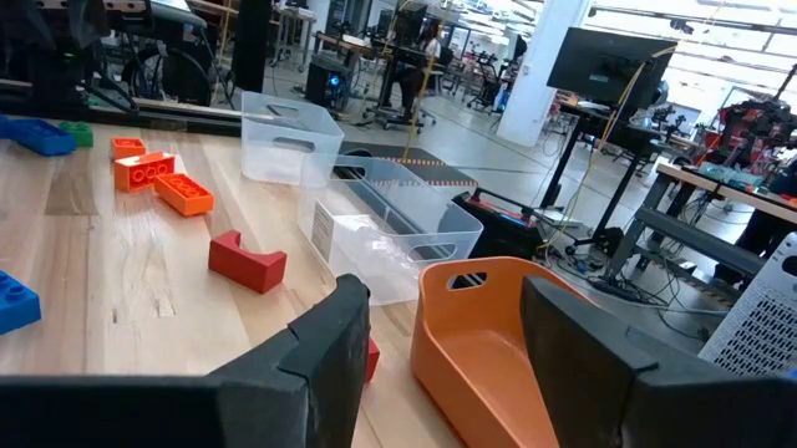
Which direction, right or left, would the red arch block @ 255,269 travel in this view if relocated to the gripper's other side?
Right.

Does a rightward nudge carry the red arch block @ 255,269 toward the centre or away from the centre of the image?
Toward the centre.

